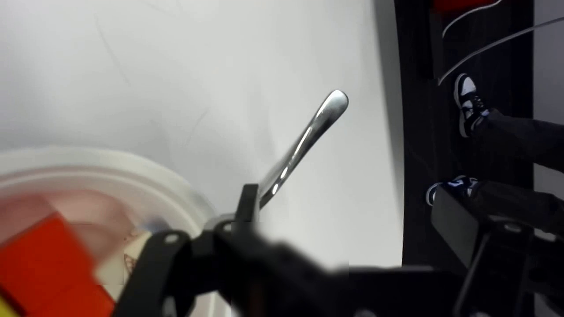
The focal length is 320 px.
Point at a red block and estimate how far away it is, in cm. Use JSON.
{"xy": [46, 261], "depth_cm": 14.6}
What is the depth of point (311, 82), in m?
0.238
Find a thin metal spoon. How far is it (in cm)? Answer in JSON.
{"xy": [332, 109], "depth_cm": 25.0}
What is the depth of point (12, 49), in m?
0.158
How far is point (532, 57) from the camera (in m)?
1.435
